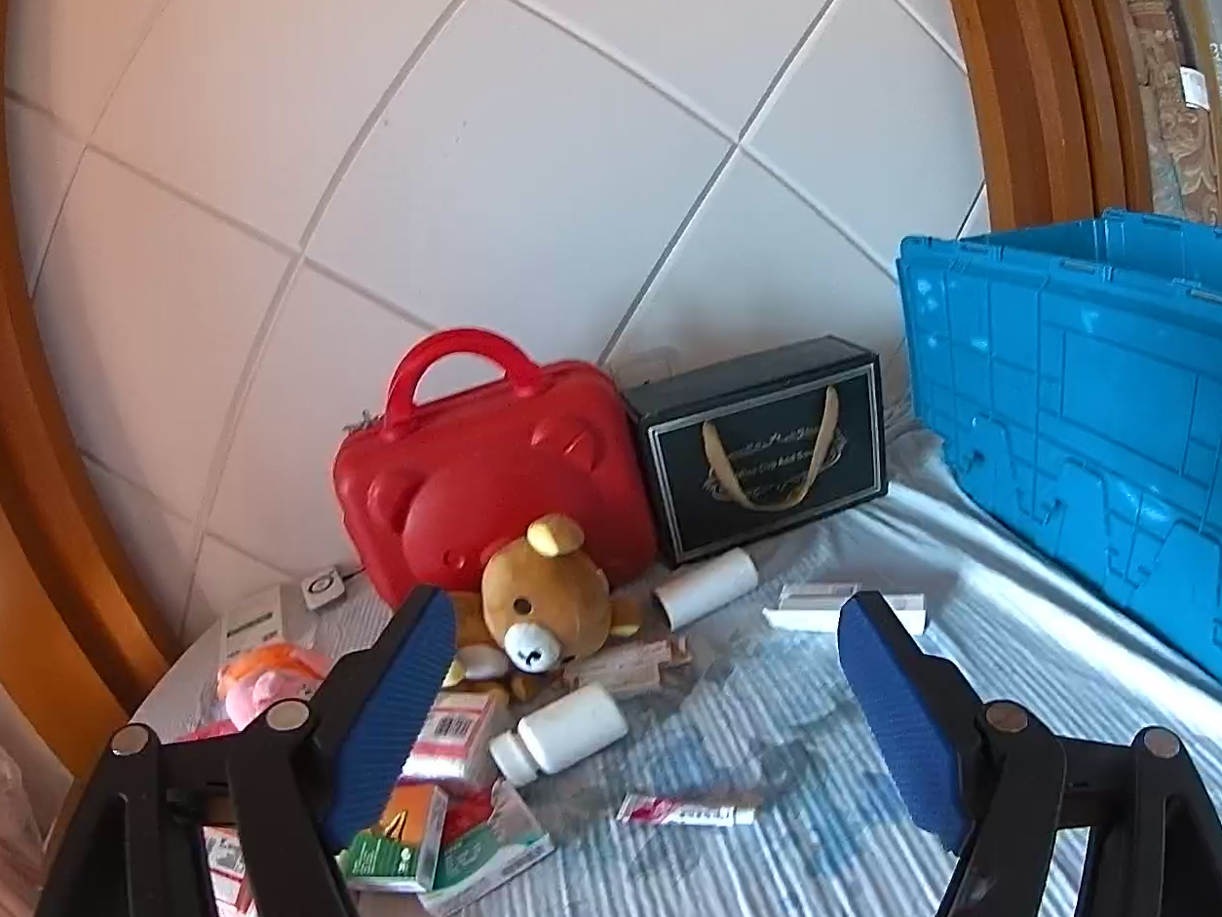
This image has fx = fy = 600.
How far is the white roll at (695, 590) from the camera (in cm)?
57.6
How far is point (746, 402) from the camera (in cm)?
59.3
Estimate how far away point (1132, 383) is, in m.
0.302
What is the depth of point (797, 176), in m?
0.783
